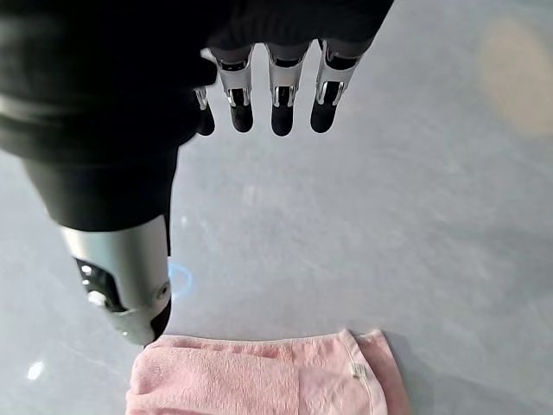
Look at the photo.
Input: More than 8 inches between the camera and point (195, 287)?
Output: Yes
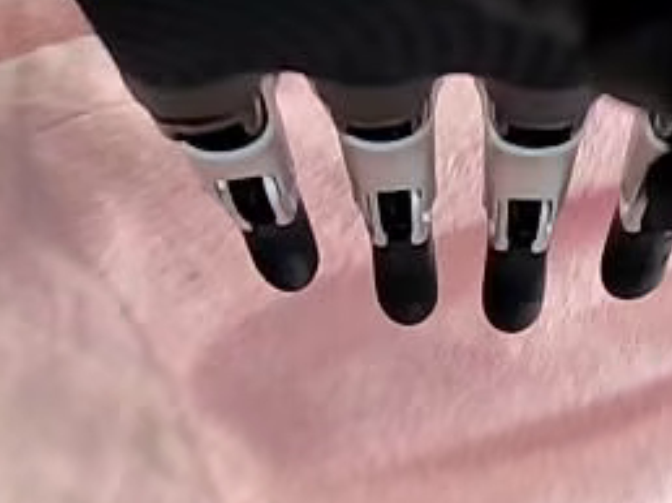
Input: More than 20 inches between the camera and point (58, 123)?
Output: No
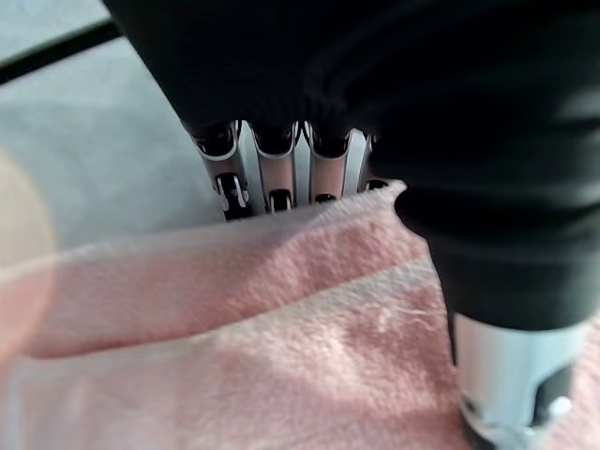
Input: More than 10 inches between the camera and point (29, 281)?
Output: No
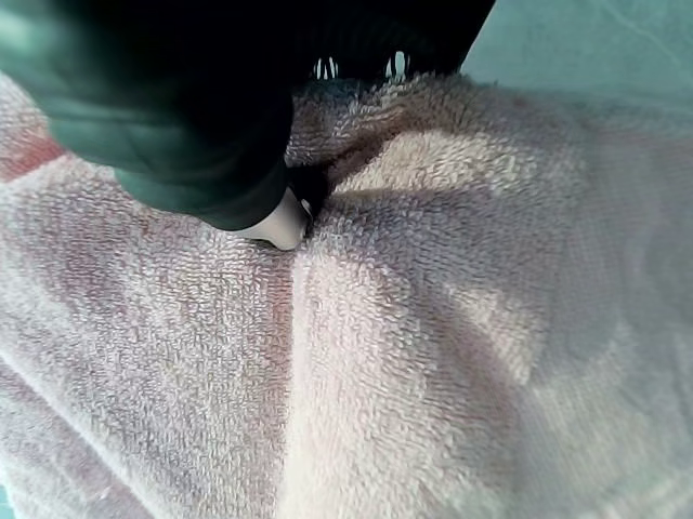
Input: More than 2 inches between the camera and point (395, 156)?
Output: Yes
